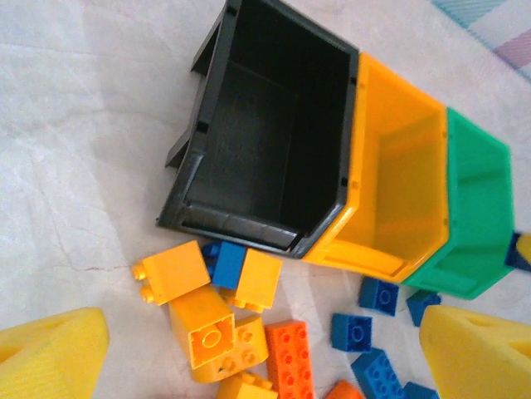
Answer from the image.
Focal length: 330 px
How far should the jaws open to grab the yellow square brick near (172, 270)?
(a) 33 mm (b) 47 mm
Answer: a
I'd like the distance from the camera to the blue cube brick near (223, 265).
(a) 235 mm (b) 408 mm
Answer: a
Tell me which of the yellow square brick near (172, 270) and the orange two-row brick near (290, 357) is more distant from the lens.
(a) the yellow square brick (b) the orange two-row brick
Answer: b
How much distance lies between the orange two-row brick near (290, 357) and the yellow square brick near (172, 270), point to point?
(a) 122 mm (b) 78 mm (c) 50 mm
Answer: a
